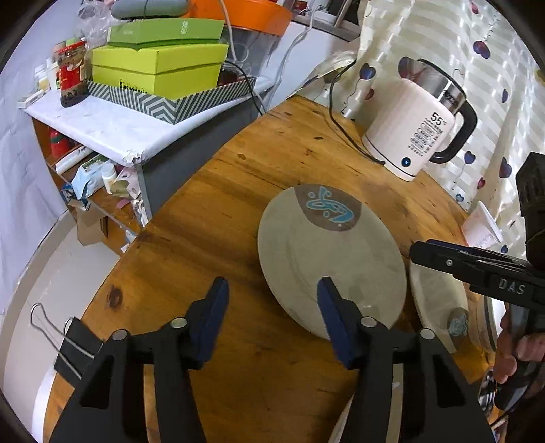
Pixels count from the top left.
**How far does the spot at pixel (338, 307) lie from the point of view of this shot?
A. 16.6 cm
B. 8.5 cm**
B.

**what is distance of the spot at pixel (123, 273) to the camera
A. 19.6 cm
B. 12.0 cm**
B.

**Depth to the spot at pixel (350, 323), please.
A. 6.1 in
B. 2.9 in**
B.

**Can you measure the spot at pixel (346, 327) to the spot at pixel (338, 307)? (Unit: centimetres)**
1.4 cm

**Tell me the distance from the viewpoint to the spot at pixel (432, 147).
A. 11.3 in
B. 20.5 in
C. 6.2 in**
A.

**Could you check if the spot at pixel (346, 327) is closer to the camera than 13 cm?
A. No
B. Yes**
B.

